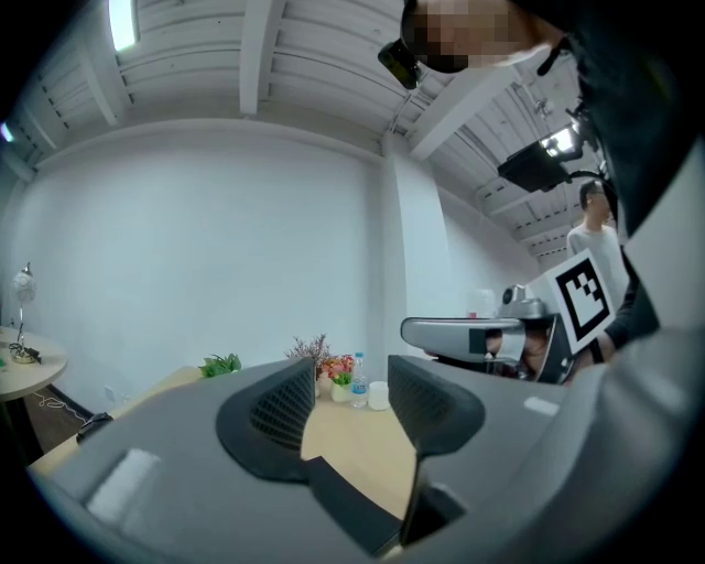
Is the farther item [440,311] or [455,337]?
[440,311]

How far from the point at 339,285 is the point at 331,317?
213 millimetres

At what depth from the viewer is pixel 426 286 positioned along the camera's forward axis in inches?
44.09

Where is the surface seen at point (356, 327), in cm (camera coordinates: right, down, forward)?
(1.8, 31.4, 110.4)

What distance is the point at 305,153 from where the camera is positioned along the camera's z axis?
1037 millimetres

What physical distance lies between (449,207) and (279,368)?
2.238 m

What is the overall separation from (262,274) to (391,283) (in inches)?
33.15

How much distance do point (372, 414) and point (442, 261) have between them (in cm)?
114.7

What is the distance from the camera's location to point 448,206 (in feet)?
5.646

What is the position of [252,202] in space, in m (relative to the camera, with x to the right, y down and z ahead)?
(-0.606, -0.478, 0.854)

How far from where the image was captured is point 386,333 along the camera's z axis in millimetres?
1185

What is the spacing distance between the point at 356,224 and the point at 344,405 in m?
1.098

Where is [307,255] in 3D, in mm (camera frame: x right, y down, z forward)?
(-282, -164, 994)

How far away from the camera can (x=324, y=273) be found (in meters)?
1.035

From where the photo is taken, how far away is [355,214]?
1.174 meters

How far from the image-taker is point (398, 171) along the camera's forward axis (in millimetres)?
1184

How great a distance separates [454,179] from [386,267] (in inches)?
70.00

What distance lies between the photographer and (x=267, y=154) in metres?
0.904

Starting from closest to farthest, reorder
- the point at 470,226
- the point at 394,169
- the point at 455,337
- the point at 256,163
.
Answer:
the point at 455,337 < the point at 256,163 < the point at 394,169 < the point at 470,226

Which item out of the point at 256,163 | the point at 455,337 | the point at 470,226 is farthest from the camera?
the point at 470,226

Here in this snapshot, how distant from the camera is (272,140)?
0.925m

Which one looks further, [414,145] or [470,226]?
[470,226]
